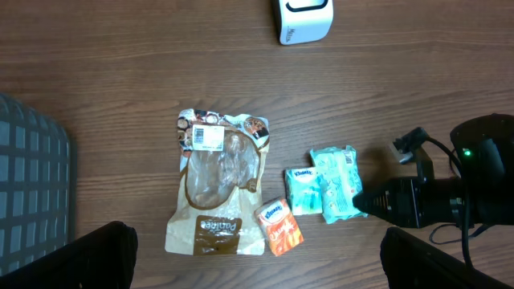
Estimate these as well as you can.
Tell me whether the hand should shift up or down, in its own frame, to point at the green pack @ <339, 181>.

In the gripper's frame, the vertical direction toward the green pack @ <339, 181> is down.

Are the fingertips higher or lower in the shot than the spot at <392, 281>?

The fingertips are higher in the shot.

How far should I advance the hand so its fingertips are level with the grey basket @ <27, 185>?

Around 16.9 cm forward.

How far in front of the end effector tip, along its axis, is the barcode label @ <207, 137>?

30.2 cm along the approach axis.

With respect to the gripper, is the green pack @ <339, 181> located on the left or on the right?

From what I can see, right.

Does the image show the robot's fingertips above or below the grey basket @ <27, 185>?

In the image, the robot's fingertips are below the grey basket @ <27, 185>.

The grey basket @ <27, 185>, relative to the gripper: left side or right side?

The answer is left.

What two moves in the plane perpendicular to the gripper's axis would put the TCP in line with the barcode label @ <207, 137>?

Move the gripper 8.0 cm left and 9.7 cm down.

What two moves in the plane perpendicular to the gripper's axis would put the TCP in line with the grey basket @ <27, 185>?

To center the grey basket @ <27, 185> on the tool axis, the gripper moves 25.9 cm left and 9.6 cm down.

